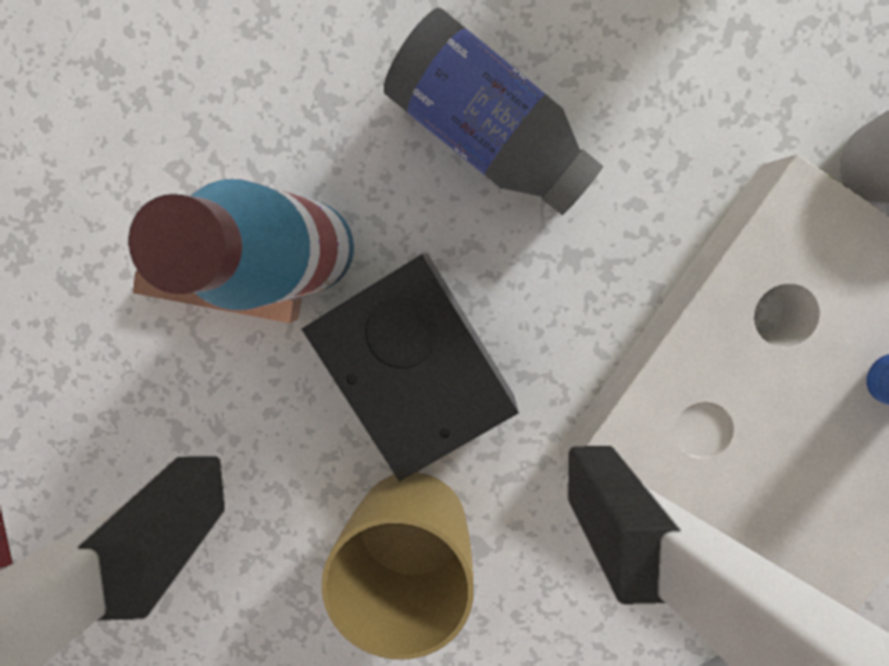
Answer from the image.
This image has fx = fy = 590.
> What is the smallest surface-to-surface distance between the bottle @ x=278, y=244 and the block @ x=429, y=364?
12 mm
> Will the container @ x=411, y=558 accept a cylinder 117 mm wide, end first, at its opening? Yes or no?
no
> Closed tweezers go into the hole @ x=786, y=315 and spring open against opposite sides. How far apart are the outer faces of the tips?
31 mm
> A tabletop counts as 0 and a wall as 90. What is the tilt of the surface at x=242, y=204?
68°
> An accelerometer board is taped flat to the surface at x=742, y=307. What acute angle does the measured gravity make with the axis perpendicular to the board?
0°
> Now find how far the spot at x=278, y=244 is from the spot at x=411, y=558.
210 mm
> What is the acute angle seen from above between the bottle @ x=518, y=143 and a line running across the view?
38°
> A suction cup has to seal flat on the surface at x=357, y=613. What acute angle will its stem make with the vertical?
88°
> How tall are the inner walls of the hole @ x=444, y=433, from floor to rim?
3 mm
